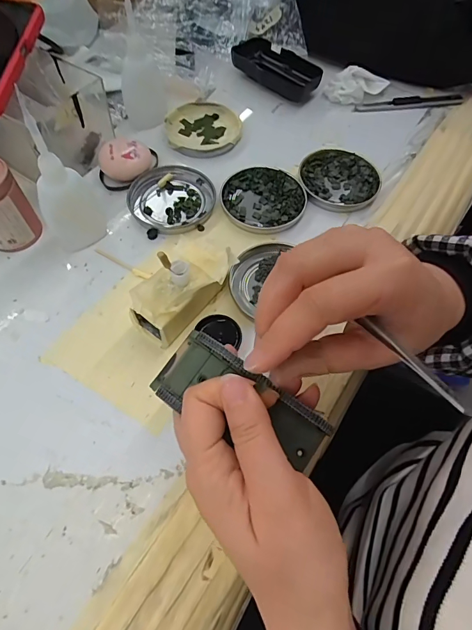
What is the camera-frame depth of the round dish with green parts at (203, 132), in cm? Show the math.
Edge pixels: (164, 128), (242, 128)
Physical span across the view ≈ 8.3 cm
Span in the image = 242 - 164 = 78 px
Focal length ≈ 380 px
Depth = focal length * physical span / span in the image = 380 * 8.3 / 78 = 40.4 cm
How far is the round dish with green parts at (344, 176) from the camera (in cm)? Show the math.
Edge pixels: (300, 180), (380, 180)
Physical span across the view ≈ 7.9 cm
Span in the image = 380 - 300 = 80 px
Depth = focal length * physical span / span in the image = 380 * 7.9 / 80 = 37.5 cm
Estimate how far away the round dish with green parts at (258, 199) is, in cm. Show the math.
Edge pixels: (220, 199), (307, 199)
Physical span across the view ≈ 8.1 cm
Span in the image = 307 - 220 = 87 px
Depth = focal length * physical span / span in the image = 380 * 8.1 / 87 = 35.4 cm
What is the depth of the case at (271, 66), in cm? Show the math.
Edge pixels: (235, 45), (315, 90)
Physical span across the view ≈ 10.8 cm
Span in the image = sqrt((315 - 235)^2 + (90 - 45)^2) = 92 px
Depth = focal length * physical span / span in the image = 380 * 10.8 / 92 = 44.6 cm
